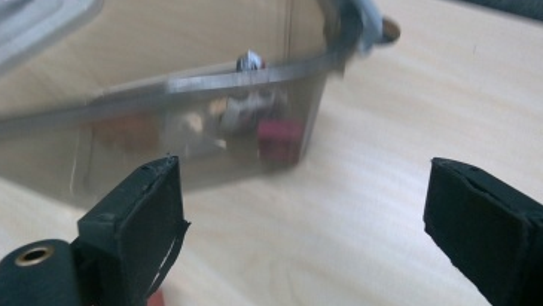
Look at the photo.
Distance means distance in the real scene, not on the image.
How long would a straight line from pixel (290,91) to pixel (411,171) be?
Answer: 14.0 cm.
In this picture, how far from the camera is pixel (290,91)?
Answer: 16.9 cm.
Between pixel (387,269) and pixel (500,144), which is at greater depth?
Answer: Pixel (500,144).
